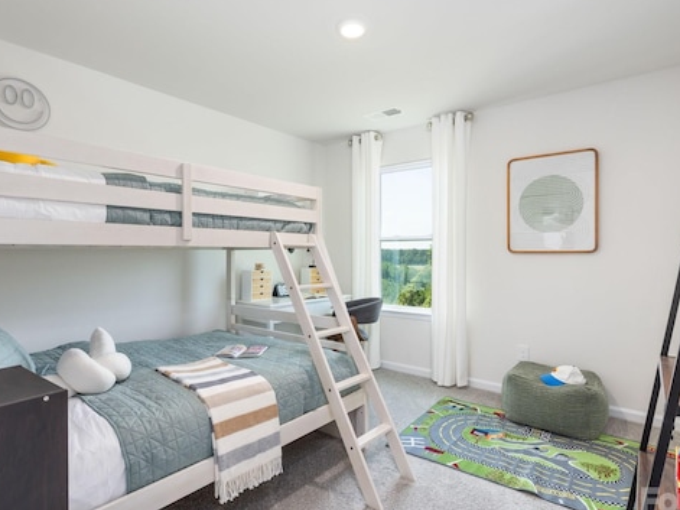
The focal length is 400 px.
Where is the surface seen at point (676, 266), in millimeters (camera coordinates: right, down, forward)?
(2235, 80, 2728)

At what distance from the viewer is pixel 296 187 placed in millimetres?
2374

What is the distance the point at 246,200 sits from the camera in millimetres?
2137

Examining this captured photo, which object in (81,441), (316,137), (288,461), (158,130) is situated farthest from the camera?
(316,137)

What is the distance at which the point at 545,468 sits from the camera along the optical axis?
220 cm

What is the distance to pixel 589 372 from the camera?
2953mm

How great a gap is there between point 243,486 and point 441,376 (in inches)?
90.9

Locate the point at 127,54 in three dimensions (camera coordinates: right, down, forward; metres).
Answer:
(-1.32, -1.24, 2.46)

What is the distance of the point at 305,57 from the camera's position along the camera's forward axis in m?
2.53

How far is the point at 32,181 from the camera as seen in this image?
4.43 ft

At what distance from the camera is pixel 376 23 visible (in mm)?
2174

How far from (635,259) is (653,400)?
190 cm

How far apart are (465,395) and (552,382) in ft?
2.57

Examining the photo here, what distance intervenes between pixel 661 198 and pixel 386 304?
2.36 metres

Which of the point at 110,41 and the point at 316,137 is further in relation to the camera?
the point at 316,137

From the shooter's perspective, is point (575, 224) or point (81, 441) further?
point (575, 224)

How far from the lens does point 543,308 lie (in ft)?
10.5

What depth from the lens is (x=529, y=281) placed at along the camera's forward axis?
327cm

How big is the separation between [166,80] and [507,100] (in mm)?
2610

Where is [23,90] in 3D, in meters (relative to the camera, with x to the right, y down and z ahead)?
(-1.89, -0.98, 2.35)

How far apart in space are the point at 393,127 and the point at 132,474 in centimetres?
352

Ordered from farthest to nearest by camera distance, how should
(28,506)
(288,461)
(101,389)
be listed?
1. (288,461)
2. (101,389)
3. (28,506)

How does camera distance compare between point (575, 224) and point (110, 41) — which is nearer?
point (110, 41)
